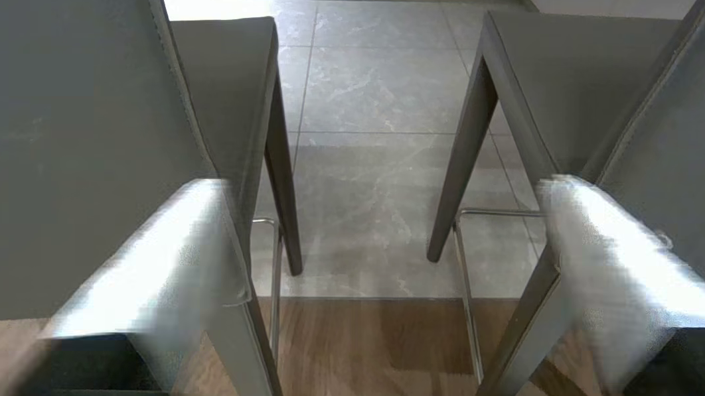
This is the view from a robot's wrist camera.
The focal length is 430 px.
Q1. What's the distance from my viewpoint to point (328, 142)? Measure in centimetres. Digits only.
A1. 126.7

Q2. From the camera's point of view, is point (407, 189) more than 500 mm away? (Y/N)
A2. Y

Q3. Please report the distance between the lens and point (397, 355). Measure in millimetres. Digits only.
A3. 805

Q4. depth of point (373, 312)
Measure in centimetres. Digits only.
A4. 86.8

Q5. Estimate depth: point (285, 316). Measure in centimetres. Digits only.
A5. 85.8

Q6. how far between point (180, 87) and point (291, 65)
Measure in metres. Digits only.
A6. 1.487

